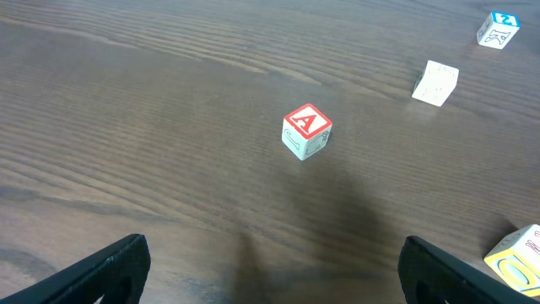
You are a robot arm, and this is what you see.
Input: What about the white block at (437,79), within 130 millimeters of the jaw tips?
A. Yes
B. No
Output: B
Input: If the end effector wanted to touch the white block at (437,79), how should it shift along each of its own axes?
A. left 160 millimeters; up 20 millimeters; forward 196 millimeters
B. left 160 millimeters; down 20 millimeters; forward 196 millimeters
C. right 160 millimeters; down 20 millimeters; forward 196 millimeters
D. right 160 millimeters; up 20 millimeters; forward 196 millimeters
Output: D
